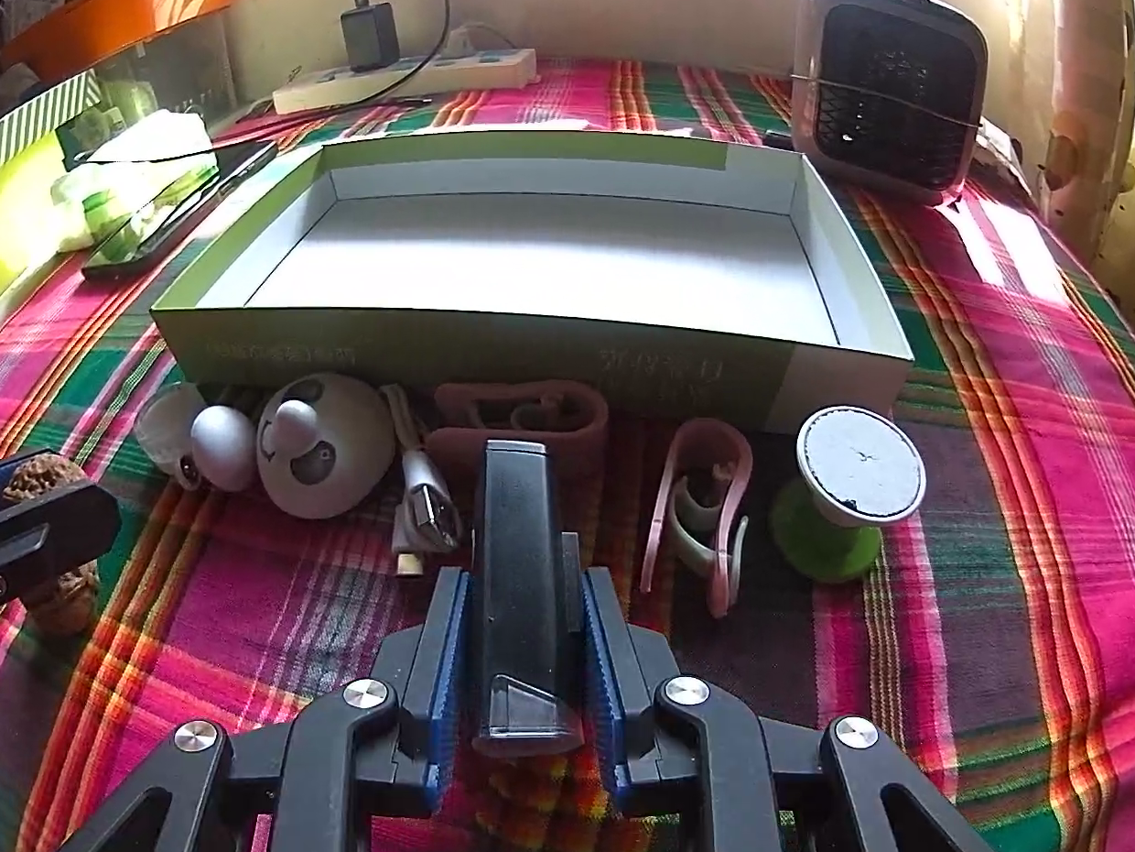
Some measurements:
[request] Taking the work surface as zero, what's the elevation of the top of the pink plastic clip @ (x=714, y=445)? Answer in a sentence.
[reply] Measured up from the work surface, the highest point of the pink plastic clip @ (x=714, y=445) is at 17 mm.
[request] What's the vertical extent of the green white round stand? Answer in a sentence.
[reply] The green white round stand stands 31 mm high.
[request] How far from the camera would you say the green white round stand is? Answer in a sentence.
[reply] The distance between the lens and the green white round stand is 108 mm.
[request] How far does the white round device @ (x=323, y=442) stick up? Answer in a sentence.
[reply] The white round device @ (x=323, y=442) rises 27 mm from the work surface.
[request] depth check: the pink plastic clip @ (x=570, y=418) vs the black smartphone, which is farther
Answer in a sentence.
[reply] When the pink plastic clip @ (x=570, y=418) and the black smartphone are compared by camera distance, the farther is the black smartphone.
